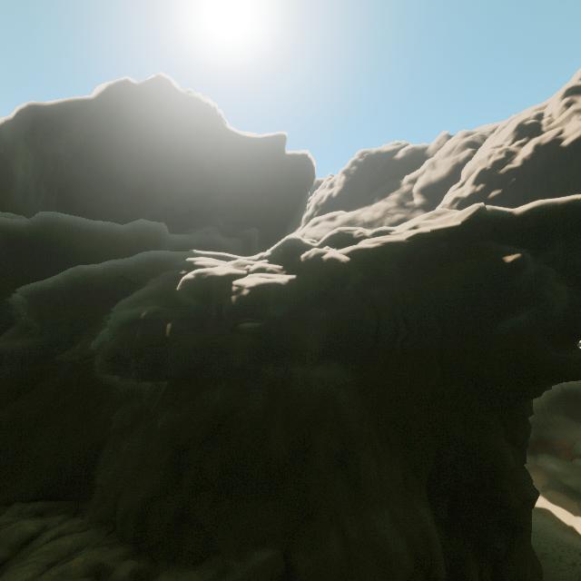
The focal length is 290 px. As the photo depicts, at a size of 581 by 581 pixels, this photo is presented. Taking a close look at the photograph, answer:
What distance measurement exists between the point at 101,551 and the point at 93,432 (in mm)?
4572

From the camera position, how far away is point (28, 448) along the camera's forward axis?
11023 mm

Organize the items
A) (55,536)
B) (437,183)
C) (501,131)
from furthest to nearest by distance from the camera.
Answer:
(437,183)
(501,131)
(55,536)

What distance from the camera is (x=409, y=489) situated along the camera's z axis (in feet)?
30.2

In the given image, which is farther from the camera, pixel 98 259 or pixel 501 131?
pixel 501 131

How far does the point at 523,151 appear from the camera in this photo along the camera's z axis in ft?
154

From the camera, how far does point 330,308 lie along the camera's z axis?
13.0 m

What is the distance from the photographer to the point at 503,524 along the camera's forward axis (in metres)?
9.60

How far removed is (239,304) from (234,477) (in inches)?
210

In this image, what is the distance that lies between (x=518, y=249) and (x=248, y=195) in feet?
117

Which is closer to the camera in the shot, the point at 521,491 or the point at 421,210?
the point at 521,491

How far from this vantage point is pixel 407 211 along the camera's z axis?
245 ft

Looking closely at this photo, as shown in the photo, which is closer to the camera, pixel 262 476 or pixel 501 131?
pixel 262 476

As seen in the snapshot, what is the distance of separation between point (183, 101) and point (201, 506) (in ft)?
137

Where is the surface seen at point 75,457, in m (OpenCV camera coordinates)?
(-7.84, 6.08, 10.60)

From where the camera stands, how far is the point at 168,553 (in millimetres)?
7465

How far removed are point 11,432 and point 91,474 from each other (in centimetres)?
382

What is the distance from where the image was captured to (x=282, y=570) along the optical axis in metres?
7.13

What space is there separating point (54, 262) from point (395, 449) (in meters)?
20.6

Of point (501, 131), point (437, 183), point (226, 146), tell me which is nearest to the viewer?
point (226, 146)

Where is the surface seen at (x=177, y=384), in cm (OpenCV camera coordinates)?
(-371, 308, 952)

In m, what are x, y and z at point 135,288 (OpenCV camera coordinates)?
(-7.28, -0.11, 13.66)

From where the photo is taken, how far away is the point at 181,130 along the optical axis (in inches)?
1340
